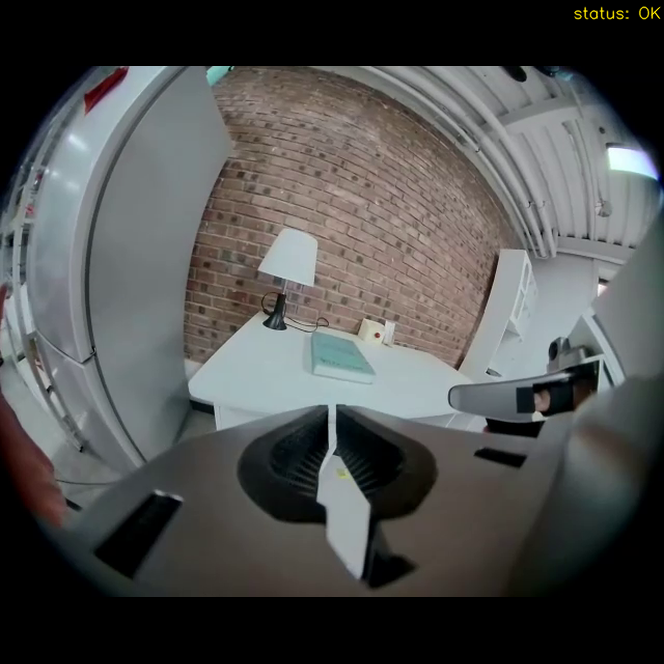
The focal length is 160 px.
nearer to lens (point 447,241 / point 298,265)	point 298,265
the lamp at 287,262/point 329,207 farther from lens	point 329,207
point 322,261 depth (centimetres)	71.0
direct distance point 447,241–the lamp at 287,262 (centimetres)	106.4
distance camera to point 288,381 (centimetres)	29.9
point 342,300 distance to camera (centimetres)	80.0
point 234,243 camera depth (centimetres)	58.4
